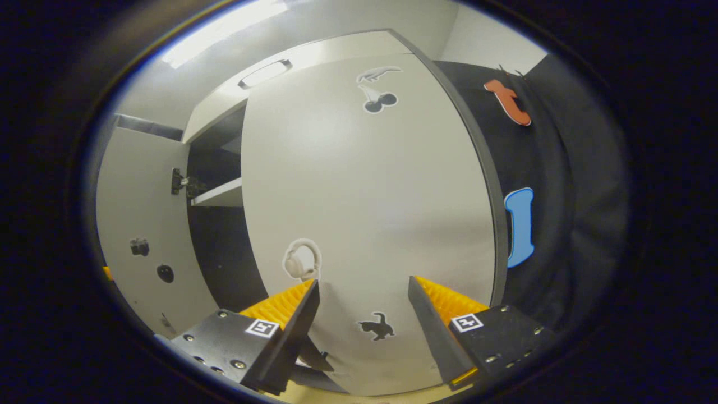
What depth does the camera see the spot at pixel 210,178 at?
Somewhere near 12.5 inches.
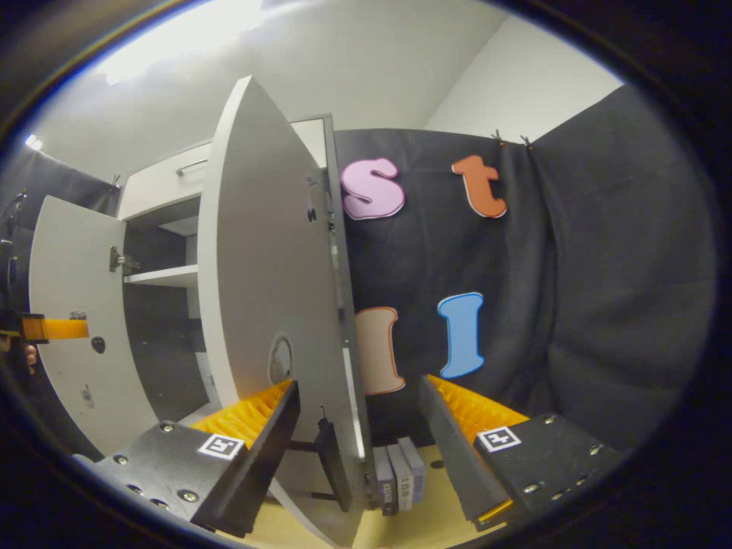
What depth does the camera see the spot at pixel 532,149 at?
Somewhere near 29.3 inches.
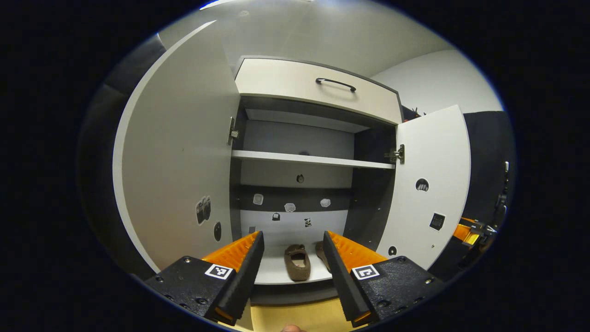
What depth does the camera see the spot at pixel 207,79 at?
Somewhere near 4.8 inches.
